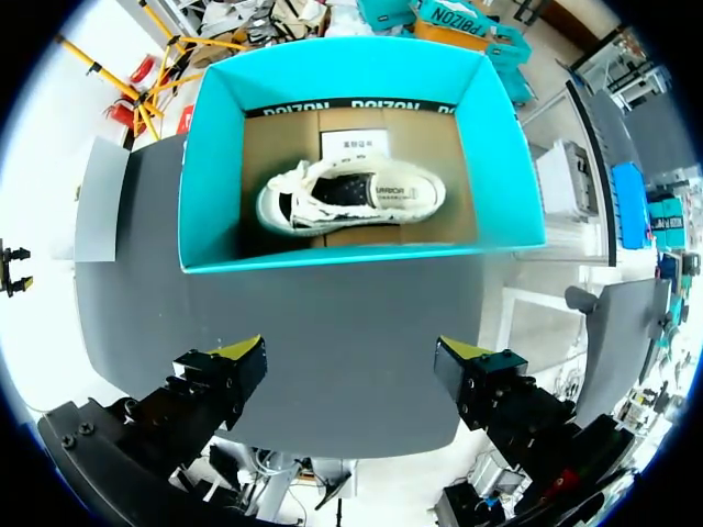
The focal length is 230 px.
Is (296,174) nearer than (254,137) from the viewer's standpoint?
Yes

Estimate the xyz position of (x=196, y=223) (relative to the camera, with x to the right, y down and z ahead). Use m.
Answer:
(-0.179, -0.043, 0.219)

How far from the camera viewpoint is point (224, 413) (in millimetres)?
62

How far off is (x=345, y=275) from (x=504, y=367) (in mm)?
291

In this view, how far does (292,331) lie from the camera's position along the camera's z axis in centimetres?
34.9

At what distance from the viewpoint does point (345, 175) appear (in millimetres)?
278

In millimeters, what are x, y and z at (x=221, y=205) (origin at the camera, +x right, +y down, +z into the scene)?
(-181, -76, 276)

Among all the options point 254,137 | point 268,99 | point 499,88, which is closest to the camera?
point 499,88

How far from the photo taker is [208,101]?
0.208 m

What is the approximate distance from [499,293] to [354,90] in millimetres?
459

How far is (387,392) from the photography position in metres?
0.353

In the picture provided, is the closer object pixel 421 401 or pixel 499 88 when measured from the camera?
pixel 499 88

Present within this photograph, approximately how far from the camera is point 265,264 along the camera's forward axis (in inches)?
7.51

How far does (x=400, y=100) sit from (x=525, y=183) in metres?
0.242

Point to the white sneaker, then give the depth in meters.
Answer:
(353, 197), 0.265 meters

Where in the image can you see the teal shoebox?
(330,256)

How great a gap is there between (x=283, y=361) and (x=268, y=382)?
0.187 ft

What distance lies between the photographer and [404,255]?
7.57 inches

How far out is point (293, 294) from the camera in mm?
348
